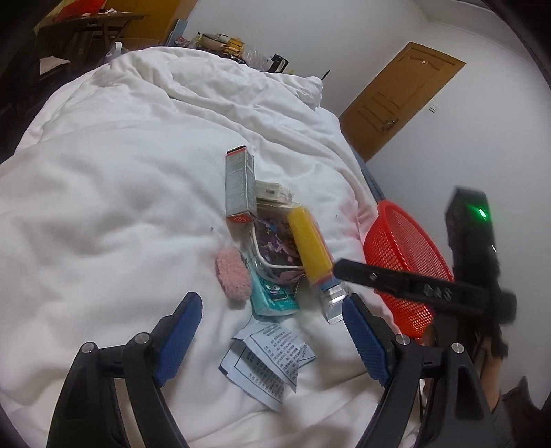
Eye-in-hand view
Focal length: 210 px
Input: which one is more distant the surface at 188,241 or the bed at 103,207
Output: surface at 188,241
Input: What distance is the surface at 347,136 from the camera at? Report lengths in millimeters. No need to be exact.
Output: 2203
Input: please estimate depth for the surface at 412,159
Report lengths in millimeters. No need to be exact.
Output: 1436
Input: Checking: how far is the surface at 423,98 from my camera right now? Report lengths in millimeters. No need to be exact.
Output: 1303
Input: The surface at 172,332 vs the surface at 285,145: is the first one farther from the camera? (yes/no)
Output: No.
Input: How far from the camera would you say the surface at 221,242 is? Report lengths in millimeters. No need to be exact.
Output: 205
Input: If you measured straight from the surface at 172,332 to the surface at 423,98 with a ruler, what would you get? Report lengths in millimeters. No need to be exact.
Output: 2360
